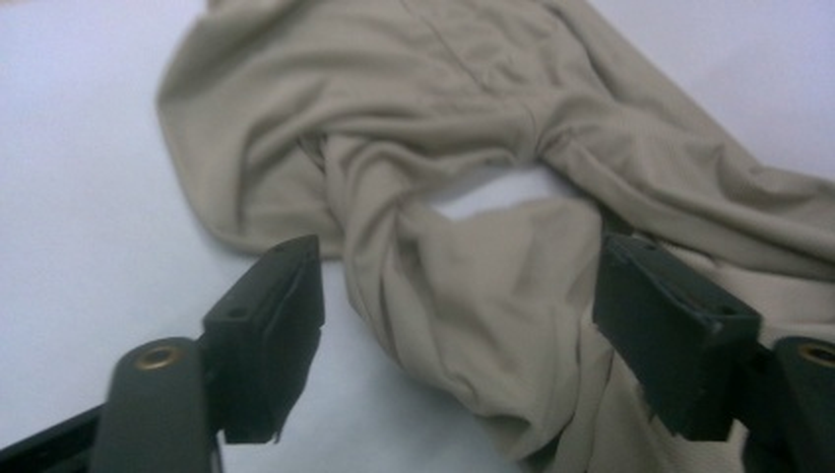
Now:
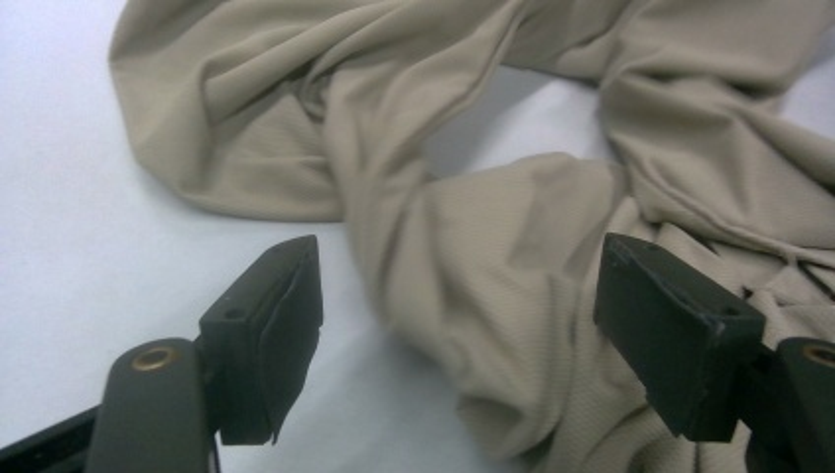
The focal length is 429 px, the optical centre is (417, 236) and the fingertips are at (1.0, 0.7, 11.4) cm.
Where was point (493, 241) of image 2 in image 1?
[495, 276]
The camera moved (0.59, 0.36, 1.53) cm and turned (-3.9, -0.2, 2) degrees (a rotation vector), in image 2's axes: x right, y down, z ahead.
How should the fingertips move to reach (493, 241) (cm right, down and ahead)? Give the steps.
In image 1: (495, 276)
Lens distortion: small
Without the rotation = (495, 276) rotated by (3.9, 0.2, -2) degrees = (497, 244)
Shift in x = 497 - 493 = 4 px, too small to triangulate
Estimated depth ≈ 10.7 cm
Right of the camera = (x - centre x) · depth / focal length = (493 - 417) · 10.7 / 429 = 1.9 cm
Down from the camera = (y - centre y) · depth / focal length = (241 - 236) · 10.7 / 429 = 0.1 cm
Offset = (right, down, depth) - fingertips = (1.9, 0.1, 10.7) - (1.0, 0.7, 11.4) = (0.9, -0.6, -0.7) cm
Would closing now pinch that exact spot? yes
